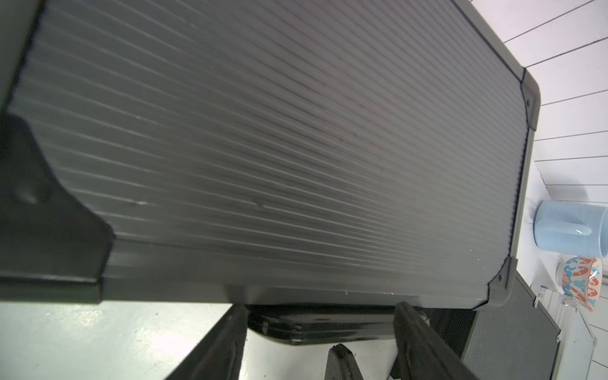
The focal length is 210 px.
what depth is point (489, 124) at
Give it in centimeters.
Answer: 16.9 centimeters.
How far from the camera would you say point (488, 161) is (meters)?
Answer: 0.170 meters.
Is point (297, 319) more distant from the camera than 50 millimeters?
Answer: Yes.
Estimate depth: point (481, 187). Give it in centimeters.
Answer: 16.6 centimeters.
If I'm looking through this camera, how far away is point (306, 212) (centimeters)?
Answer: 10.9 centimeters.
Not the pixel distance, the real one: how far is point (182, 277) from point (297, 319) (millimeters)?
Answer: 54 millimeters.
